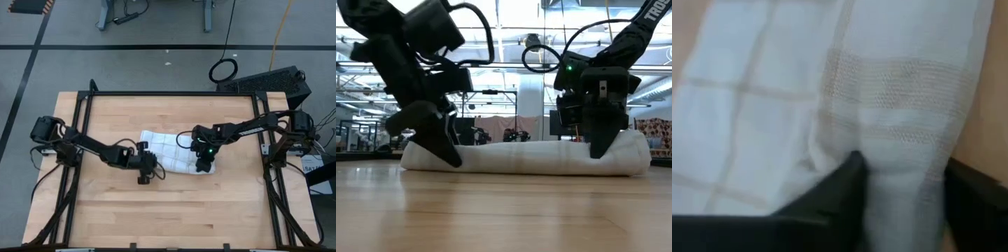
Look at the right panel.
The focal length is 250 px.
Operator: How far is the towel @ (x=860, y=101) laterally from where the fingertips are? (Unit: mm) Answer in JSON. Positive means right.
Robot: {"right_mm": -18}
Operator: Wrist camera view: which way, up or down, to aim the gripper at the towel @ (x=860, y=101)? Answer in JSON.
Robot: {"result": "up"}
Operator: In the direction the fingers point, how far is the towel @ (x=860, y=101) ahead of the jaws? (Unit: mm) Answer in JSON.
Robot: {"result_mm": 15}
